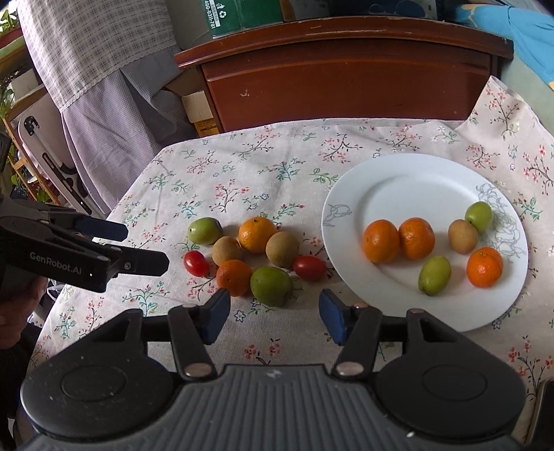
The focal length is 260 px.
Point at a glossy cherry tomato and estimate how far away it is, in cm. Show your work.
Pixel: (308, 268)
Opposite edges: (293, 262), (325, 273)
Apparent span = √((325 − 293)² + (273 − 262)²) = 34 px
Actual span ≈ 2.7 cm
Distance from the camera = focal length × actual span ÷ apparent span = 260 × 2.7 ÷ 34 = 20.6 cm
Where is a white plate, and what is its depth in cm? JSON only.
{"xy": [401, 187], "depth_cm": 24.3}
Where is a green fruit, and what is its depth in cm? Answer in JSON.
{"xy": [435, 273], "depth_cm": 15.5}
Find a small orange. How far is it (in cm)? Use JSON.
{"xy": [485, 265], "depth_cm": 13.9}
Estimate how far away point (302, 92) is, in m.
0.334
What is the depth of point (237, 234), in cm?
25.7
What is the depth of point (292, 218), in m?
0.256
